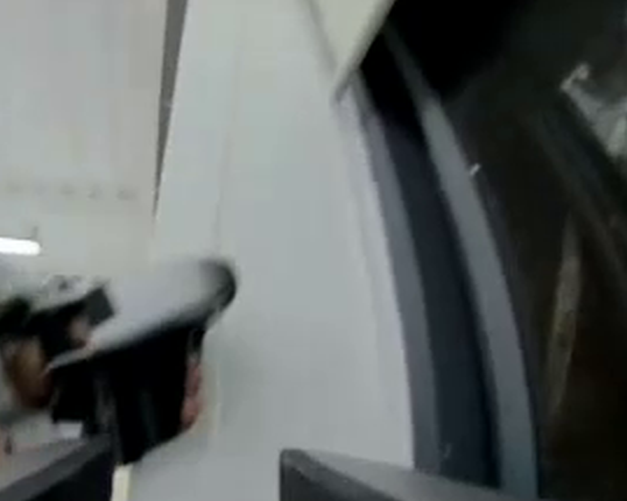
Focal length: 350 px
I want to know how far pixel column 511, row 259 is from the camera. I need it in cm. Around 29.8 centimeters
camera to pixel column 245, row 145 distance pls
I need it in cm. Around 34.7 centimeters
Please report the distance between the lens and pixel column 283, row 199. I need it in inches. Around 13.3 inches
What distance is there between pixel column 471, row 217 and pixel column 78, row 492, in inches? Around 13.7 inches
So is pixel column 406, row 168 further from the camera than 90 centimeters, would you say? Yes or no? No
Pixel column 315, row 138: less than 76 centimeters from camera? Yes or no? Yes
